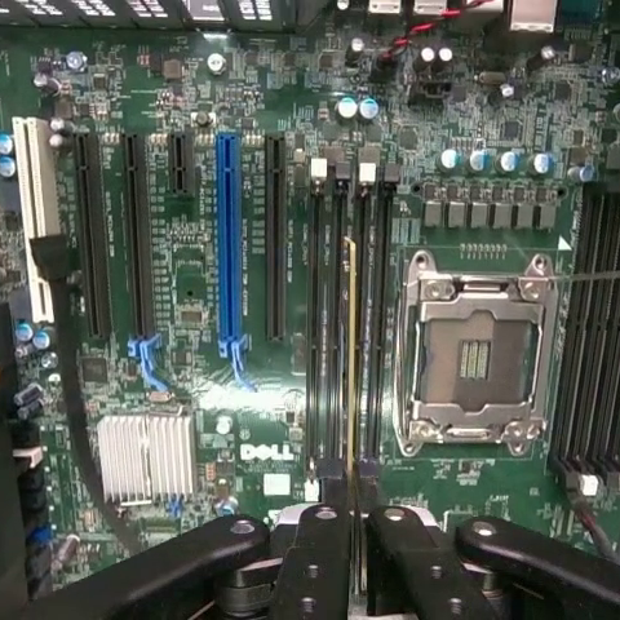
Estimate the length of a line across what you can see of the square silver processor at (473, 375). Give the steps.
True size ≈ 8.3 cm
Opposite edges: (472, 442), (477, 275)
Apparent size = √((477 - 472)² + (442 - 275)²) = 167 px
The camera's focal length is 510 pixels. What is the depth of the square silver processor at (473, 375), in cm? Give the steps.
Distance from the camera = focal length · true size / apparent size = 510 · 8.3 / 167 = 25.3 cm
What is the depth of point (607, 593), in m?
0.079
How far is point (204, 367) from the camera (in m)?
0.245
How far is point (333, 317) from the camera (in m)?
0.240
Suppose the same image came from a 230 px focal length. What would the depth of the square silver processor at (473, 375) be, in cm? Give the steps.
Distance from the camera = focal length · true size / apparent size = 230 · 8.3 / 167 = 11.4 cm
